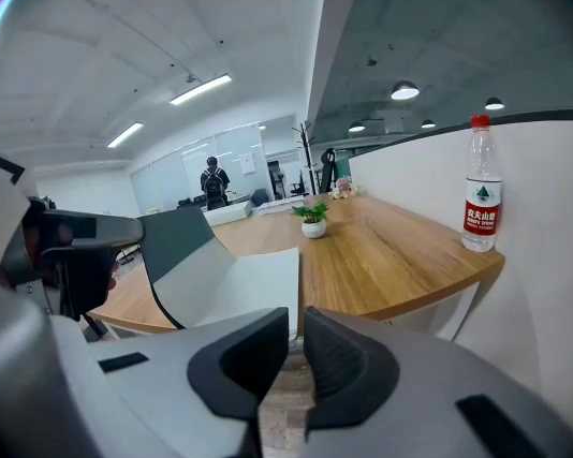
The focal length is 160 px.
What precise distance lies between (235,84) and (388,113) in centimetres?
441.9

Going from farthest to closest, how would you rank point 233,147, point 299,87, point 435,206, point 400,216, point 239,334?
point 233,147
point 299,87
point 400,216
point 435,206
point 239,334

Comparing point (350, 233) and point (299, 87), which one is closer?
point (350, 233)

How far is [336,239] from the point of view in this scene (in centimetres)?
36.8

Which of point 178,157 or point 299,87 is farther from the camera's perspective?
point 178,157

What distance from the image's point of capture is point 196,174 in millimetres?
3641

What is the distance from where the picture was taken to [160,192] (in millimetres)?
3752

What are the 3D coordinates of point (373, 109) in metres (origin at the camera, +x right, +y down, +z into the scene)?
(2.595, -3.619, 3.856)

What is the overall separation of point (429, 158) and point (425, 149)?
27 millimetres

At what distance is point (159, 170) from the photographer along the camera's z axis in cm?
360.0

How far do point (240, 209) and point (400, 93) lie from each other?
130.30 inches

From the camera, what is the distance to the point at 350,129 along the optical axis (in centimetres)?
445.7

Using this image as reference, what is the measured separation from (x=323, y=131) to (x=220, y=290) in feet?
18.25

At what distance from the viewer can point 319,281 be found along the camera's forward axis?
244 mm

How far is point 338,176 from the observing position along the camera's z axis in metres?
1.45

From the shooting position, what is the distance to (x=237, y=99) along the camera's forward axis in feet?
9.71

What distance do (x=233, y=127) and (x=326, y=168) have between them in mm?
2832

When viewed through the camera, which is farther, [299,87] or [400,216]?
[299,87]

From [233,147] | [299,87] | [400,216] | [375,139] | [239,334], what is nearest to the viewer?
[239,334]

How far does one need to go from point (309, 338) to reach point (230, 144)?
413.6 centimetres

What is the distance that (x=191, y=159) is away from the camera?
3.55 meters

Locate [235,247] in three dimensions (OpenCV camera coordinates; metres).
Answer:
(-0.150, 0.054, 0.469)

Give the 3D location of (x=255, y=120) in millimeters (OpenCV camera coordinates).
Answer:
(-704, -2405, 3209)
